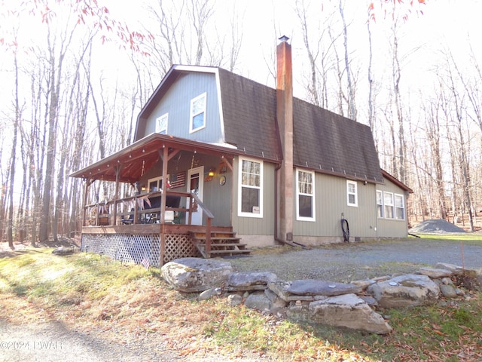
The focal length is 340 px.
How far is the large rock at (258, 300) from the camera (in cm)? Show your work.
Edges: (244, 302), (271, 302)
True size ≈ 38.8 cm
Size in the image = 271 - 244 = 27 px
Distance = focal length * true size / size in the image = 340 * 38.8 / 27 = 488.6 cm
